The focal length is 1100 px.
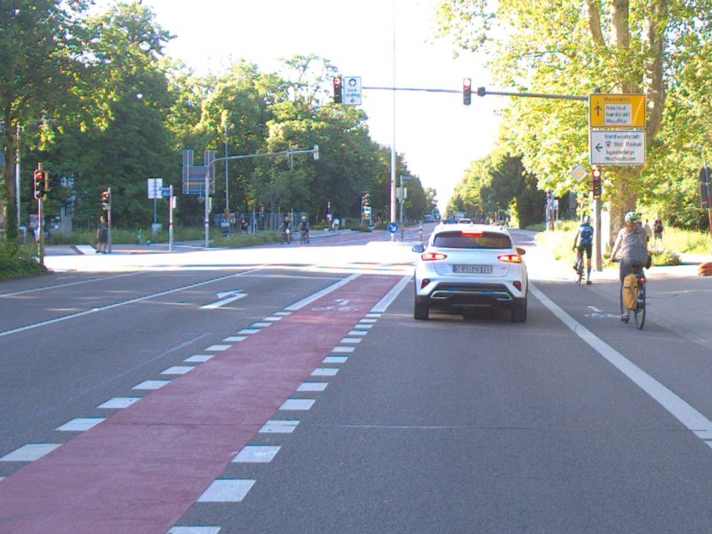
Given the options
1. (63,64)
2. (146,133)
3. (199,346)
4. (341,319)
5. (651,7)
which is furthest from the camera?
(146,133)

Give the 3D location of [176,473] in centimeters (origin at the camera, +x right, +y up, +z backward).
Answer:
(-108, -120, -694)

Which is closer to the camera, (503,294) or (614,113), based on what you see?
(503,294)

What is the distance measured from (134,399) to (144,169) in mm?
70285

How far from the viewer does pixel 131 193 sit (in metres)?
76.1

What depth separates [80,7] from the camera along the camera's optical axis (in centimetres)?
3177

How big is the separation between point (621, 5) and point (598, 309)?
20612 mm

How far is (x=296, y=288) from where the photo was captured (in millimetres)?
25007

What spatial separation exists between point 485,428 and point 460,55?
98.3 feet

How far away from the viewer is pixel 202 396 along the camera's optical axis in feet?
32.2

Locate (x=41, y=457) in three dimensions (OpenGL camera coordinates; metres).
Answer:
(-2.01, -1.17, -7.43)

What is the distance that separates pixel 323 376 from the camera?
11155 mm

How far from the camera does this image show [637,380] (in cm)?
1075

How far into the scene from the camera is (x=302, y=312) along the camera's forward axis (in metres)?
18.5

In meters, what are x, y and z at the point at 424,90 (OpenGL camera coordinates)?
(2.19, 5.43, -35.33)

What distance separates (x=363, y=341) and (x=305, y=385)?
12.5ft

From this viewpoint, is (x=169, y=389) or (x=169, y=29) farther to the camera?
(x=169, y=29)

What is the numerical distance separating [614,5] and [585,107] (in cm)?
358

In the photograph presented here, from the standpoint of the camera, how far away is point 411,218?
6105cm

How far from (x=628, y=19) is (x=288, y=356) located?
2877 cm

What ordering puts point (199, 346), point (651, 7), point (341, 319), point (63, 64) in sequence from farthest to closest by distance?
point (651, 7) → point (63, 64) → point (341, 319) → point (199, 346)

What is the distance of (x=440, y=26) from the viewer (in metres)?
34.7
